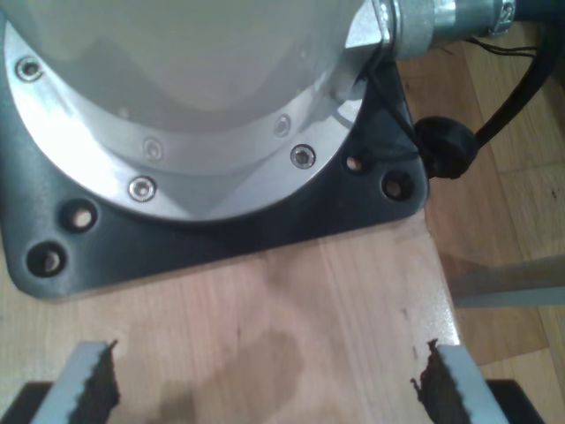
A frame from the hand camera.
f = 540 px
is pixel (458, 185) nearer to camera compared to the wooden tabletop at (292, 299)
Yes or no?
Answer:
no
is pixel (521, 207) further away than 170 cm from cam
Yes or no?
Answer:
no
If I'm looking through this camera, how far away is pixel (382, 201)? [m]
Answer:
0.19 m
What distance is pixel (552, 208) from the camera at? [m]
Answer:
1.10 m
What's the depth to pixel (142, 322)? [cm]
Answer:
18 cm
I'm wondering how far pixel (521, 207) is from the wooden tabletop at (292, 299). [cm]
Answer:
102 cm
